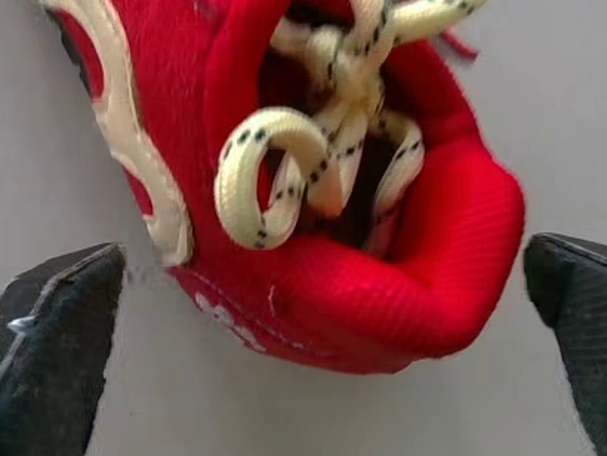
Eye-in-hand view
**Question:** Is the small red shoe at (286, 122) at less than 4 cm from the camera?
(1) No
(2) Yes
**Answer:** 1

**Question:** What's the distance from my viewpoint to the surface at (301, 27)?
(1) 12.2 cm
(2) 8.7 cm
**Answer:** 2

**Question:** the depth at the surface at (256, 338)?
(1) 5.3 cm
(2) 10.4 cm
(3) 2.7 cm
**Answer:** 2

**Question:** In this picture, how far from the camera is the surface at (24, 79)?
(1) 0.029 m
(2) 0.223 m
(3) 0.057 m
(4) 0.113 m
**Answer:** 4

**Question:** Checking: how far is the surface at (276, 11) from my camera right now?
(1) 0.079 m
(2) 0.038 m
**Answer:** 1

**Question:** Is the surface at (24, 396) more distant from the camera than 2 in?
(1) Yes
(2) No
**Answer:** 1

